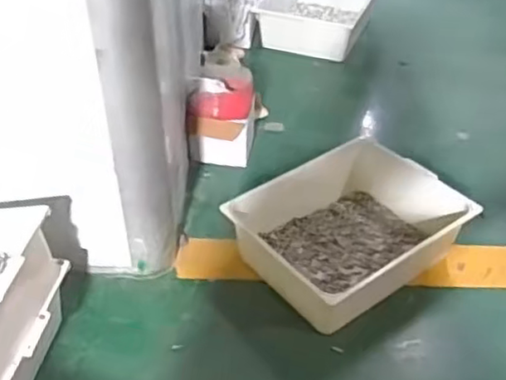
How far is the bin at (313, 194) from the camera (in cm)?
115.5
